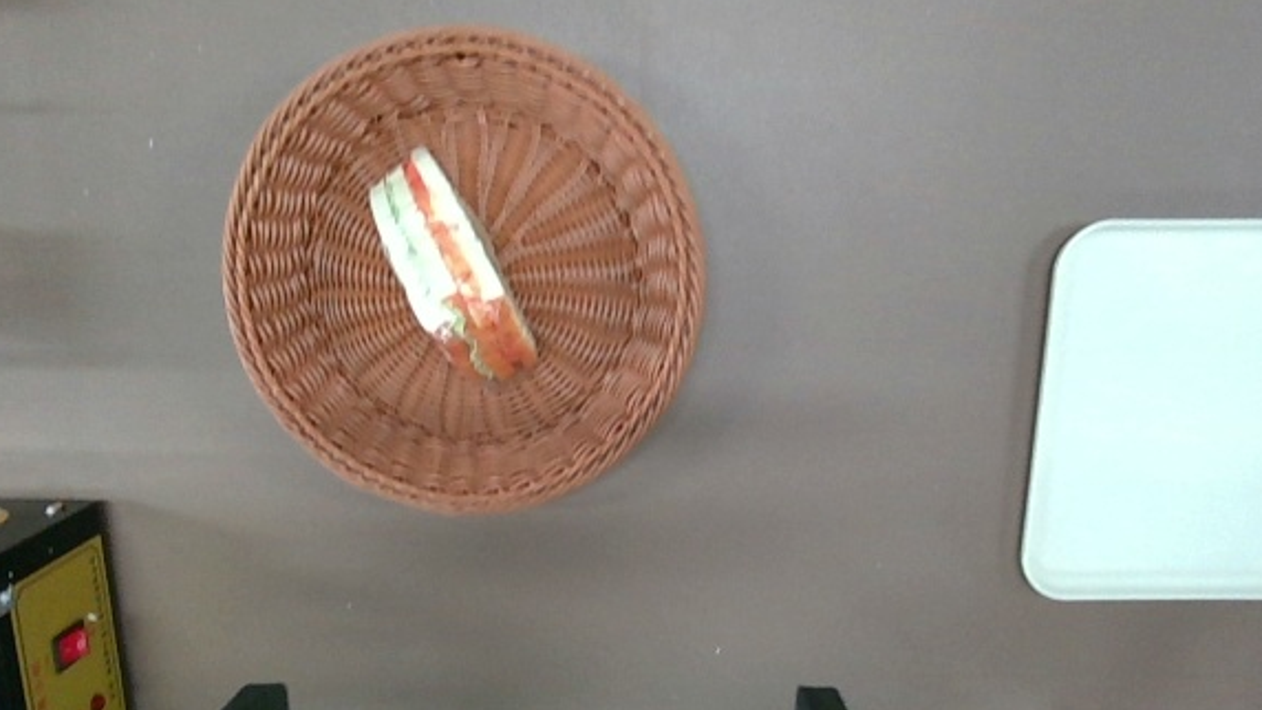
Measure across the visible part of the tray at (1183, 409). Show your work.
True size ≈ 27.0 cm
Opposite edges: (1166, 221), (1166, 598)
Apparent size = 598 − 221 = 377 px
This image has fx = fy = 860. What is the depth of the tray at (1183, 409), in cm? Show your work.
Depth = focal length × true size ÷ apparent size = 860 × 27.0 ÷ 377 = 61.6 cm
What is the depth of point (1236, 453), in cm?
59.4
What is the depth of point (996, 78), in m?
0.543
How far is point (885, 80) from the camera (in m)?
0.545
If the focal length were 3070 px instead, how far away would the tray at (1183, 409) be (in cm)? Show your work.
Depth = focal length × true size ÷ apparent size = 3070 × 27.0 ÷ 377 = 219.9 cm
